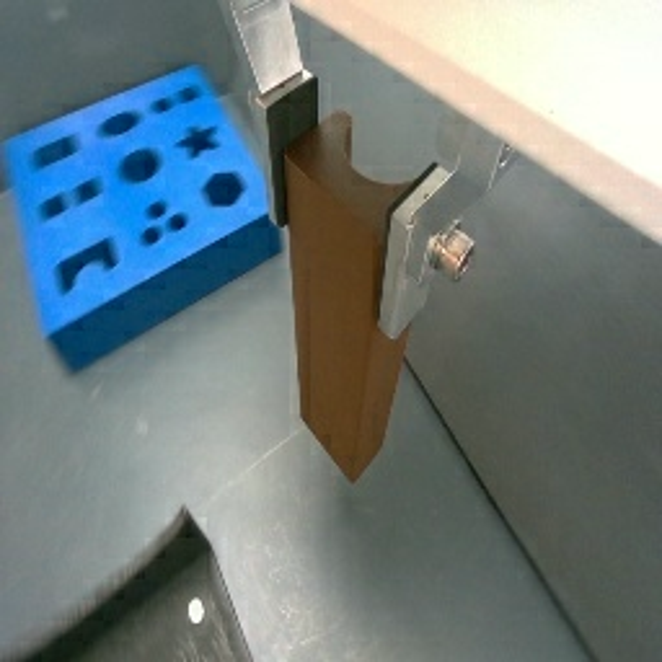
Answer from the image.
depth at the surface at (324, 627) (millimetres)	294
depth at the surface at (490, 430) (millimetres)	330
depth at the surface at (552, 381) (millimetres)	302
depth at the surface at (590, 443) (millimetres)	284
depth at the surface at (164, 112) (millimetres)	469
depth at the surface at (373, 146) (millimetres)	412
